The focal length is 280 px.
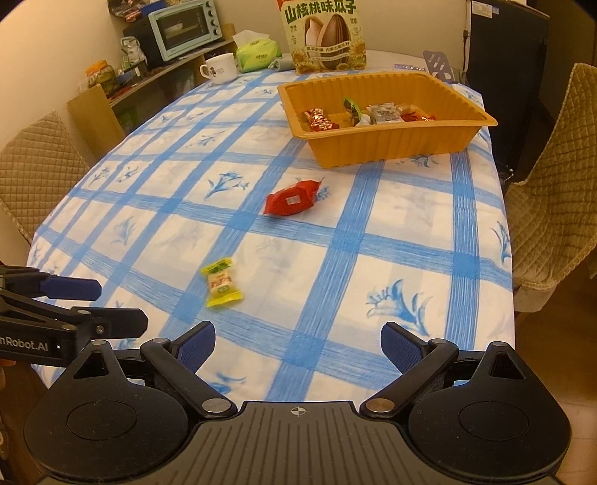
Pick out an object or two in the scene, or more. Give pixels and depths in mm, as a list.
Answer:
- white mug (219, 68): 644 mm
- orange plastic tray (388, 145): 312 mm
- green tissue pack (257, 52): 689 mm
- red snack packet (295, 197): 283 mm
- small yellow-green wrapped candy (221, 284): 246 mm
- sunflower-seed bag (323, 35): 527 mm

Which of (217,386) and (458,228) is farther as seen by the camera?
(458,228)

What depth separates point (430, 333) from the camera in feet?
0.66

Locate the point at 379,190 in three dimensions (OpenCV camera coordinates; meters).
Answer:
(0.093, -0.077, 0.304)

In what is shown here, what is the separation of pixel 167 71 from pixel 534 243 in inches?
62.01

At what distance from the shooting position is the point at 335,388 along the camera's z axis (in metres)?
0.19

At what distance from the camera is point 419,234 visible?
0.26m

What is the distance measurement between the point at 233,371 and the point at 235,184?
0.780 feet

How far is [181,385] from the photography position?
6.3 centimetres

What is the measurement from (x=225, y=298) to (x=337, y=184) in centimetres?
18.5

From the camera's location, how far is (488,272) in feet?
0.72

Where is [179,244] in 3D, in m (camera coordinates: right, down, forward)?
(-0.138, -0.015, 0.301)

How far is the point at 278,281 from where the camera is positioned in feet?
0.83

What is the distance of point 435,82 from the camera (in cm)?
36.4

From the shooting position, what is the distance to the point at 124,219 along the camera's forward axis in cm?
35.4

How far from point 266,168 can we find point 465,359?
13.43 inches

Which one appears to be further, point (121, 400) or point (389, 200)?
point (389, 200)

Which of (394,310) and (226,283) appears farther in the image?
(226,283)
